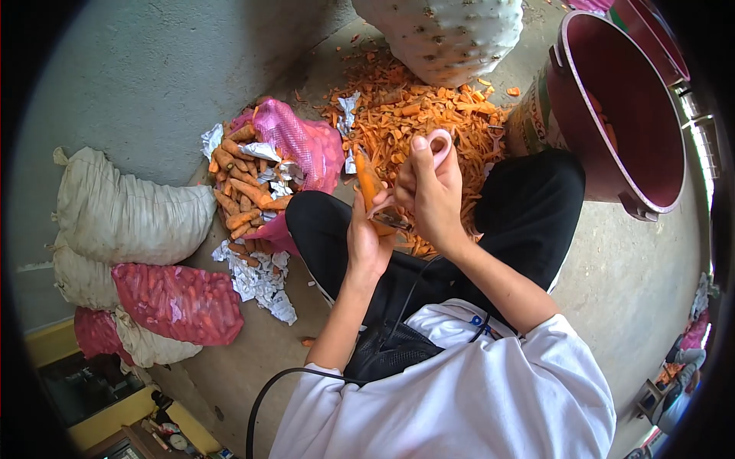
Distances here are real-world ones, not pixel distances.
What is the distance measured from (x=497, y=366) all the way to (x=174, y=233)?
108.8cm

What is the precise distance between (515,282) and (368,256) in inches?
7.81

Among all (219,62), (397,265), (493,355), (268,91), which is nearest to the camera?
(493,355)

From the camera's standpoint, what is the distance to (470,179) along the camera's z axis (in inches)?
25.07

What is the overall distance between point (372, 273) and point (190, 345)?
4.461 feet

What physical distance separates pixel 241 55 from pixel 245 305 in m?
1.129

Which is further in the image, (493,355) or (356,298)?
(356,298)

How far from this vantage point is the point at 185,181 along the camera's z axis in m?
1.026

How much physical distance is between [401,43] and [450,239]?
630 mm

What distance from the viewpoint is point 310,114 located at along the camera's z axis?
2.779 ft

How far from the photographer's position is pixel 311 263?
0.433 metres

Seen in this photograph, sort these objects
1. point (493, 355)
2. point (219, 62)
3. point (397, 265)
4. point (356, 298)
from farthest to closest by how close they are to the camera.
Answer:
point (219, 62), point (397, 265), point (356, 298), point (493, 355)

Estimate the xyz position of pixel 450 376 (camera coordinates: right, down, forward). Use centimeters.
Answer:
(10.1, 18.1, 23.8)

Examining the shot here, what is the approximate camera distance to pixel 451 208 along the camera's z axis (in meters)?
0.229

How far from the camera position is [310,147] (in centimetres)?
59.4

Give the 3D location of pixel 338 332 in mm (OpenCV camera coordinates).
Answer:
(-46, 150, 324)

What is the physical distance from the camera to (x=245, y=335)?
3.382 feet

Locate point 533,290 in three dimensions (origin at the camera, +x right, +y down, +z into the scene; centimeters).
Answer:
(21.7, 7.9, 24.9)

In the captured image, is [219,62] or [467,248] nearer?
[467,248]

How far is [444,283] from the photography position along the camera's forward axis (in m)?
0.454

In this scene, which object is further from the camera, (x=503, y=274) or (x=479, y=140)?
(x=479, y=140)

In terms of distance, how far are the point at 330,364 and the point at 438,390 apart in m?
0.176

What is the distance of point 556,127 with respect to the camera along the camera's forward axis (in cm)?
31.9
